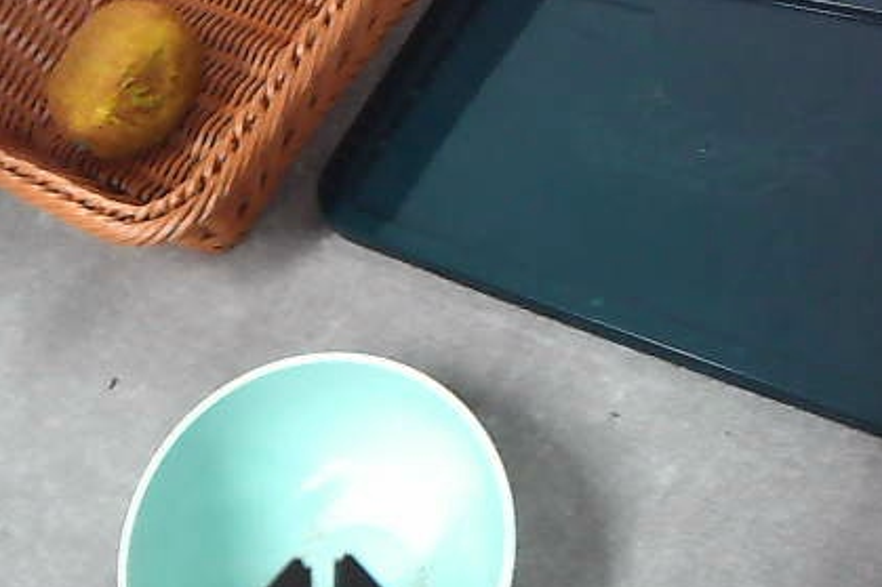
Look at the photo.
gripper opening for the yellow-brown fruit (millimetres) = 56
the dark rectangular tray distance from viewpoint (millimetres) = 348
